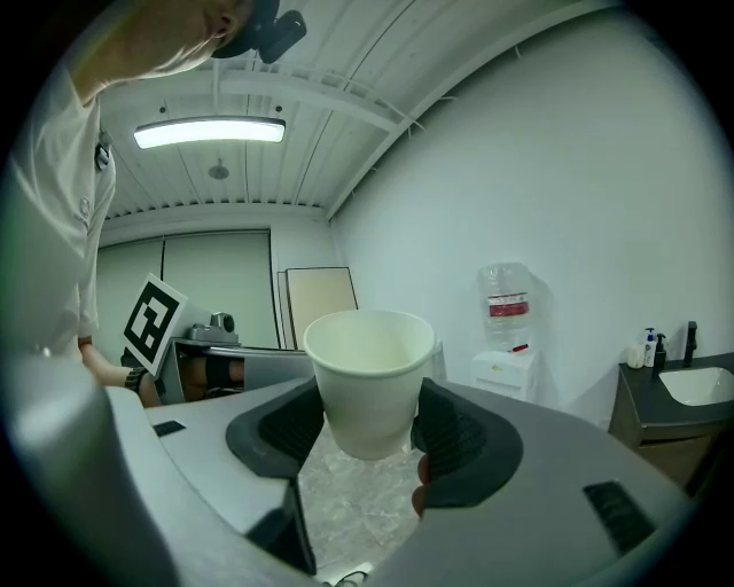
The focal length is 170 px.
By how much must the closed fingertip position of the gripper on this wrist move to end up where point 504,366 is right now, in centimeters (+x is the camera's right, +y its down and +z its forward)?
(63.1, 28.6, 53.9)

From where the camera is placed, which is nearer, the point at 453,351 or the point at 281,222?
the point at 453,351

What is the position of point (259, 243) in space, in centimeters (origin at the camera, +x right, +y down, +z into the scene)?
(-169.2, -76.7, 237.5)

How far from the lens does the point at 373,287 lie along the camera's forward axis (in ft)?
6.641

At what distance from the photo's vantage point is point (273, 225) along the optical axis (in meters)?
2.349

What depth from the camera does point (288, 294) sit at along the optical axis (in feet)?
6.790

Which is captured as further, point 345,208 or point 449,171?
point 345,208

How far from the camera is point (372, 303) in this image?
2.080 metres

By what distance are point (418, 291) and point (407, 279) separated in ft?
0.540

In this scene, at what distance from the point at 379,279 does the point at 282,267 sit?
1.438 metres

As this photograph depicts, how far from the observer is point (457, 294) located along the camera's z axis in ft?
3.812

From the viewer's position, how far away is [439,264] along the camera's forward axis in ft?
4.133

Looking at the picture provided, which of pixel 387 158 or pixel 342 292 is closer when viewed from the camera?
pixel 387 158

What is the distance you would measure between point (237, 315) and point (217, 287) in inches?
20.40

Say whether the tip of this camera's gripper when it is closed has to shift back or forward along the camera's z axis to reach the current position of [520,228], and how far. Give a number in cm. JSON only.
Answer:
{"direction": "forward", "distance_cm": 64.9}

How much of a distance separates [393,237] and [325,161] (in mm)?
1239

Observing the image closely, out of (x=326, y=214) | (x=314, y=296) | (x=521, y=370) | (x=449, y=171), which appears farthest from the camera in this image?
(x=326, y=214)

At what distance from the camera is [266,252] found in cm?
241.0

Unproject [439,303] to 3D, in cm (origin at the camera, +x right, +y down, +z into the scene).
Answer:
(55.3, 8.0, 129.1)

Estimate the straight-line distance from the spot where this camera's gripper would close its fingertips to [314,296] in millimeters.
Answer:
2163

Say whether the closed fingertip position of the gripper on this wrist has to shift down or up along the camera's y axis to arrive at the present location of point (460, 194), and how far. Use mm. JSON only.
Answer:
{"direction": "up", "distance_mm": 745}

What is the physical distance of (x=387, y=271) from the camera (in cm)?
179.9

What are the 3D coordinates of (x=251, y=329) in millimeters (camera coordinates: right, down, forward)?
(-1655, 519, 2150)

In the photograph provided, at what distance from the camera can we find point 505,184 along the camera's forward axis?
0.769 meters

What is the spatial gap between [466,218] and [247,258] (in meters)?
2.767

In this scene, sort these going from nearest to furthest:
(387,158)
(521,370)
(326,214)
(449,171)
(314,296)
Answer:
(521,370)
(449,171)
(387,158)
(314,296)
(326,214)

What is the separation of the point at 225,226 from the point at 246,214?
1.146ft
